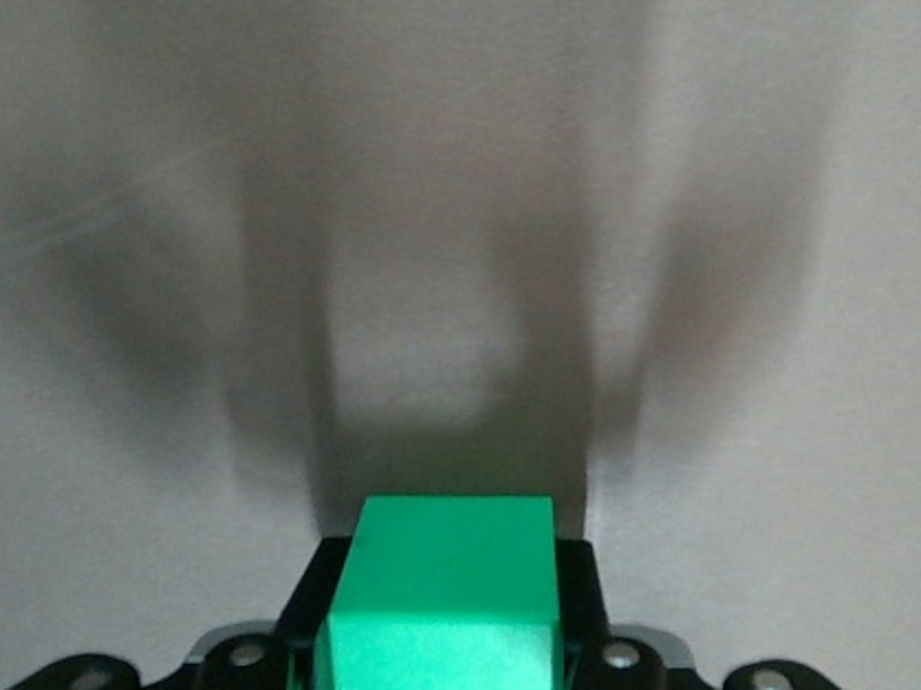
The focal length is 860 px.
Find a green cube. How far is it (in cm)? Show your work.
Position in the image: (441, 651)
Endpoints: (322, 645), (560, 645)
Size in pixels = 560 − 322 = 238 px
Physical size ≈ 3.6 cm
Depth = focal length × physical size ÷ size in pixels = 860 × 3.6 ÷ 238 = 13.0 cm
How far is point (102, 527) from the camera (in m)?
0.165
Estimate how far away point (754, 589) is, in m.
0.171
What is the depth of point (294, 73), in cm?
13.4
